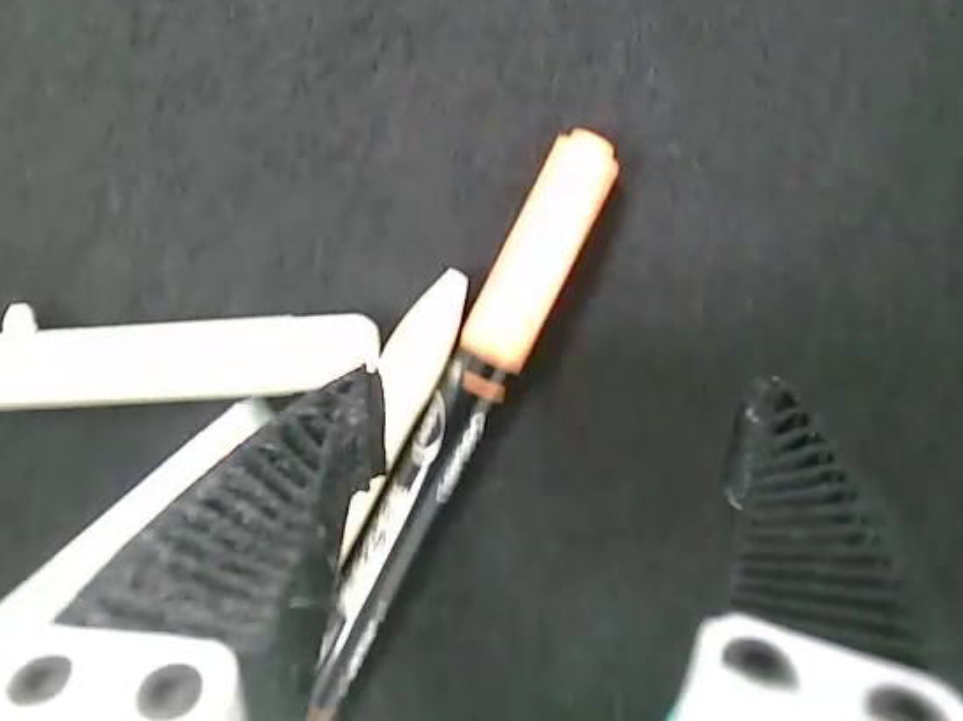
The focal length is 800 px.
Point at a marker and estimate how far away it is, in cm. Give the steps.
Position in the image: (564, 203)
Endpoints: (425, 414), (477, 439)
Size in pixels = √((477 - 425)² + (439 - 414)²) = 58 px
Actual size ≈ 1.1 cm
Depth = focal length × actual size / size in pixels = 800 × 1.1 / 58 = 15.2 cm
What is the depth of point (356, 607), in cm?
15.2
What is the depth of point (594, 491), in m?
0.154
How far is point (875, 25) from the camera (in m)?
0.148
